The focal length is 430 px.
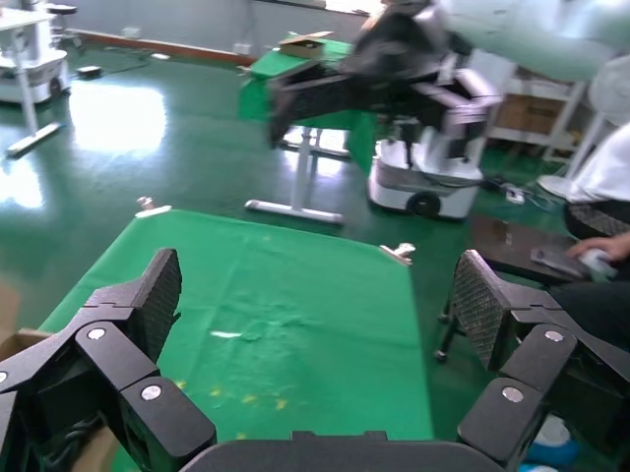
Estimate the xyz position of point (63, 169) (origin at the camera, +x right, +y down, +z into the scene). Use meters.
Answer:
(-1.484, -0.392, 2.437)

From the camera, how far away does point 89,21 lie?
4535 mm

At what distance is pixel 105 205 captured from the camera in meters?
2.192

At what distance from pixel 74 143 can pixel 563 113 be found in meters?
3.556

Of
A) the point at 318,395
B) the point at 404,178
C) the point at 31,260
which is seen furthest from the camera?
the point at 404,178

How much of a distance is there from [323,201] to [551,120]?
6.910 feet

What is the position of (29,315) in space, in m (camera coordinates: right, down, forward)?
(-1.076, 0.298, 1.539)

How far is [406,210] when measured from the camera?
252.0 cm

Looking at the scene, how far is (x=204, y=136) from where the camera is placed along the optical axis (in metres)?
3.070

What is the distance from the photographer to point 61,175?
2.380 meters

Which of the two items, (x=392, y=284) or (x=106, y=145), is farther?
(x=106, y=145)

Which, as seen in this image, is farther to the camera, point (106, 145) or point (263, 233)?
point (106, 145)

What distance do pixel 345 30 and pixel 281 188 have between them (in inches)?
101.01

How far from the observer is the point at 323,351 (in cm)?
67.1

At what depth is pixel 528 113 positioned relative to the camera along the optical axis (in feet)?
11.235

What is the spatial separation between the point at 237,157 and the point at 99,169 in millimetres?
851

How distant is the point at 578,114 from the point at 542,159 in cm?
40.0

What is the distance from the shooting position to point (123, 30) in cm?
456.4

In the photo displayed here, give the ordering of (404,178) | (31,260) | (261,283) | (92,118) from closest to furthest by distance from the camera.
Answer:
(261,283) → (31,260) → (404,178) → (92,118)

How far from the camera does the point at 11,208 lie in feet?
6.729

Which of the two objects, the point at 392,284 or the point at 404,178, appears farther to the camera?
the point at 404,178

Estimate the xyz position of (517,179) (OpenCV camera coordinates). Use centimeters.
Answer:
(145.5, -40.8, 317.2)

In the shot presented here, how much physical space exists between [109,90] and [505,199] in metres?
3.298
